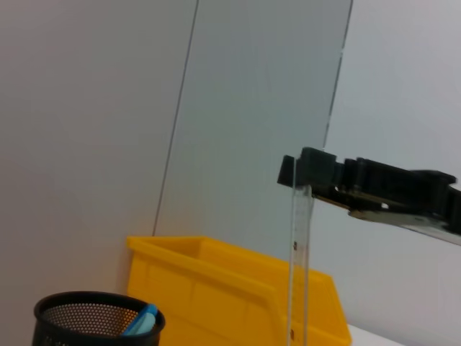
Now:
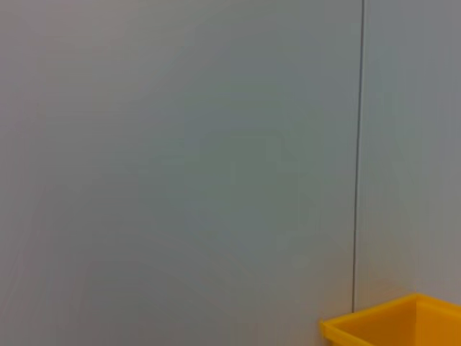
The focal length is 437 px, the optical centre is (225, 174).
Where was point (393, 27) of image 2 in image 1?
[217, 35]
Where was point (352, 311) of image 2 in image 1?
[152, 235]
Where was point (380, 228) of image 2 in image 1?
[185, 179]
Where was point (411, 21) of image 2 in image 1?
[230, 35]
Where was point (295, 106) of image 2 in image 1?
[137, 66]
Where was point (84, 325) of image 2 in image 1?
out of view
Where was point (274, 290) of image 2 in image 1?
[96, 202]
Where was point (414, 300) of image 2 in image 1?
[200, 240]
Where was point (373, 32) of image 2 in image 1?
[202, 33]
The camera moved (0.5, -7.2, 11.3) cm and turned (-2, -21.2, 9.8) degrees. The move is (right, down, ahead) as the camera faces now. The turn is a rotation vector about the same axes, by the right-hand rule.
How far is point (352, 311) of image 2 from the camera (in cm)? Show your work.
Same point in image 1: (152, 235)
Lens distortion: small
Corrected for the turn = (152, 235) rotated by (2, 21.2, -9.8) degrees = (325, 218)
Disparity in y = 218 − 311 = -93 px
Pixels from centre = 218 − 174 = 44 px
Depth = (focal length × move down − pixels from centre × move ahead) / disparity = (437 × (-7.2) − 44 × 11.3) / (-93) = (-3146.4 − 497.2) / (-93) = -3643.6 / (-93) = 39.2 cm
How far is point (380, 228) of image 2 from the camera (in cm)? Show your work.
Same point in image 1: (185, 179)
Lens distortion: small
Corrected for the turn = (185, 179) rotated by (2, 21.2, -9.8) degrees = (349, 156)
Disparity in y = 156 − 228 = -72 px
Pixels from centre = 156 − 174 = -18 px
Depth = (focal length × move down − pixels from centre × move ahead) / disparity = (437 × (-7.2) − (-18) × 11.3) / (-72) = (-3146.4 − (-203.4)) / (-72) = -2943 / (-72) = 40.9 cm
